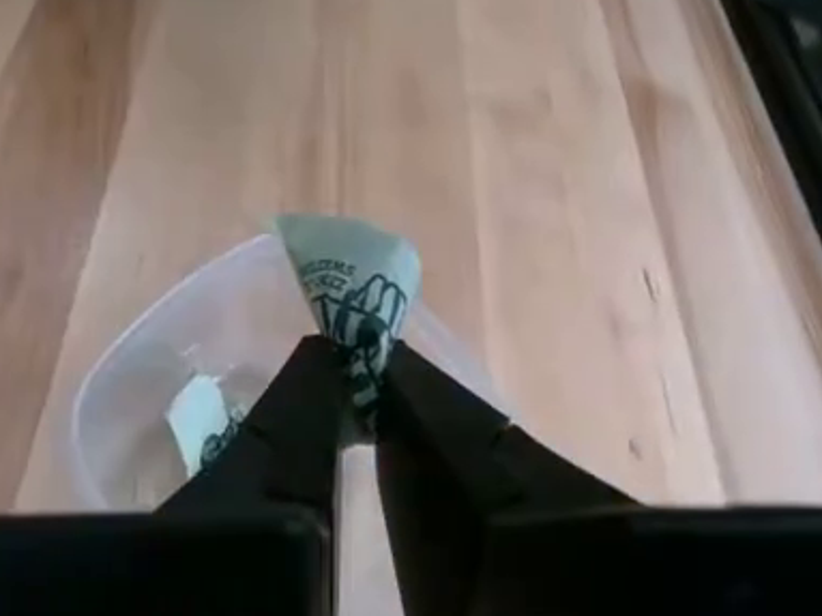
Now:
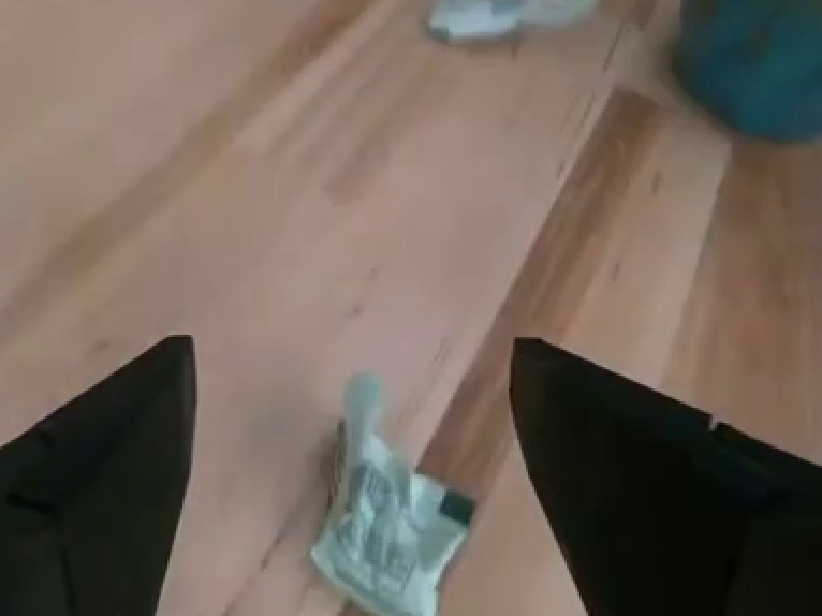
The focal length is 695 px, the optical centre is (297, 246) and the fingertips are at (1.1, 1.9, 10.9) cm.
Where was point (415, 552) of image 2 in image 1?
out of view
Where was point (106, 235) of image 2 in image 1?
out of view
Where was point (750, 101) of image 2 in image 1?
out of view
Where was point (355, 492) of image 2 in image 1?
out of view
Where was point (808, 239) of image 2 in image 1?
[117, 17]
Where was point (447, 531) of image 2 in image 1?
out of view
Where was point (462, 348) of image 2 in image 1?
out of view
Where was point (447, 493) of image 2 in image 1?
out of view
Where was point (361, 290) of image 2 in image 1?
out of view
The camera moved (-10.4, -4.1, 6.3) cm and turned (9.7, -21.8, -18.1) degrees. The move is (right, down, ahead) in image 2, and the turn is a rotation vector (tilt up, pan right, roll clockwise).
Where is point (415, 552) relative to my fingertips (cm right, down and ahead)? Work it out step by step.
Same point in image 1: out of view, so can't triangulate
Depth by eye ≈ 13.5 cm
Right of the camera = (x − centre x) × depth ÷ focal length = (415 − 297) × 13.5 ÷ 695 = 2.3 cm
Down from the camera = (y − centre y) × depth ÷ focal length = (552 − 246) × 13.5 ÷ 695 = 5.9 cm
From the fingertips = (right, down, depth) − fingertips = (2.3, 5.9, 13.5) − (1.1, 1.9, 10.9) = (1.2, 4.0, 2.6) cm
Would the fingertips close on that exact spot? no
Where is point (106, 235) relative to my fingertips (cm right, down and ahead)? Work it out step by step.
Same point in image 1: out of view, so can't triangulate
Depth by eye ≈ 17.4 cm
Right of the camera = (x − centre x) × depth ÷ focal length = (106 − 297) × 17.4 ÷ 695 = -4.8 cm
Down from the camera = (y − centre y) × depth ÷ focal length = (235 − 246) × 17.4 ÷ 695 = -0.3 cm
From the fingertips = (right, down, depth) − fingertips = (-4.8, -0.3, 17.4) − (1.1, 1.9, 10.9) = (-5.9, -2.2, 6.5) cm
Would the fingertips close on that exact spot? no
